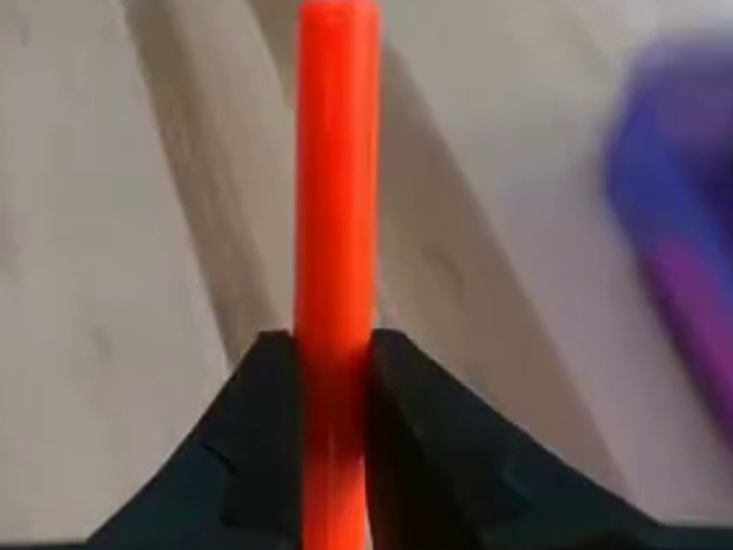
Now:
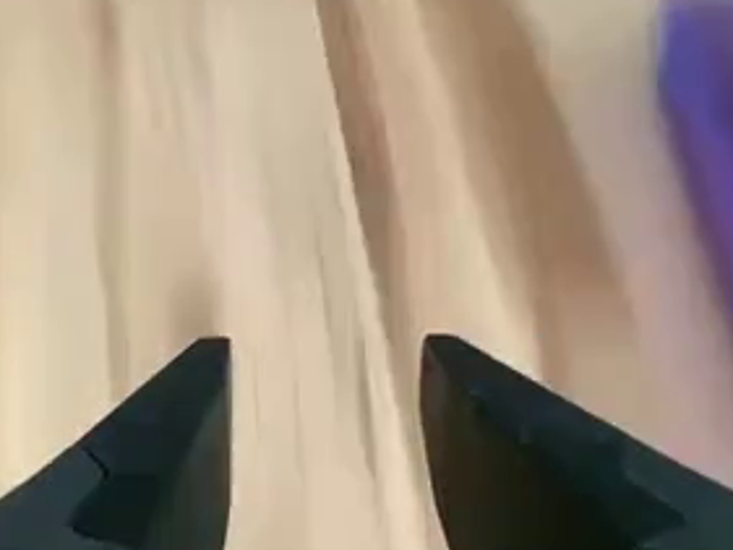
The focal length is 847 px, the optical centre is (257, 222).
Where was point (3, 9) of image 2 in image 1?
out of view
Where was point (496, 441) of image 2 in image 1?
on the gripper
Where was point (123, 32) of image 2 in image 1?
out of view
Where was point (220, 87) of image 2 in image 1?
[12, 233]
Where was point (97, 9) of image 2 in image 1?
out of view
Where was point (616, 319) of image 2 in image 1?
out of view
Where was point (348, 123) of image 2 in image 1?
[204, 282]
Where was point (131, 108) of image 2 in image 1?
out of view
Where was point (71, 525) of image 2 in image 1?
on the gripper
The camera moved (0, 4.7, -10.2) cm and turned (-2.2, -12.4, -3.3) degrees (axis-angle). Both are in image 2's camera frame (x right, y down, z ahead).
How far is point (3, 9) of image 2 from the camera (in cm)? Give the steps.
Same point in image 1: out of view, so can't triangulate
Depth ≈ 37.9 cm
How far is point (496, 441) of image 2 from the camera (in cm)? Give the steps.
Same point in image 1: it moves with the camera, so can't triangulate
Depth ≈ 8.0 cm
